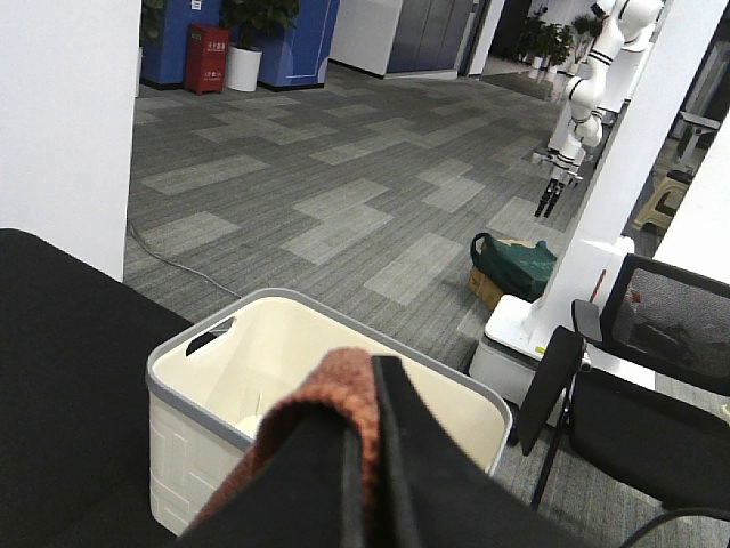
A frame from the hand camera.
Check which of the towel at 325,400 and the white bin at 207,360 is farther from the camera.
white bin
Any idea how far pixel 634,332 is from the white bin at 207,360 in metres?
1.37
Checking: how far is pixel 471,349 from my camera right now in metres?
2.47
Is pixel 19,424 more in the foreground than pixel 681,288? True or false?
true
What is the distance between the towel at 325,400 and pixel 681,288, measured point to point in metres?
1.74
